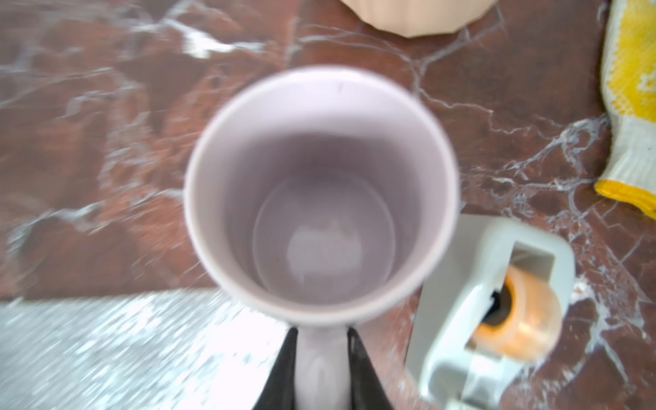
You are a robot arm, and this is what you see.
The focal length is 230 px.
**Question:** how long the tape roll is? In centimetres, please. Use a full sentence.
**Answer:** Tip to tip, the tape roll measures about 4.2 centimeters.

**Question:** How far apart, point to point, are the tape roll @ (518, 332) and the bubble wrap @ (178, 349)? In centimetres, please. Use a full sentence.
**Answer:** A straight line from the tape roll @ (518, 332) to the bubble wrap @ (178, 349) would be 22.1 centimeters long.

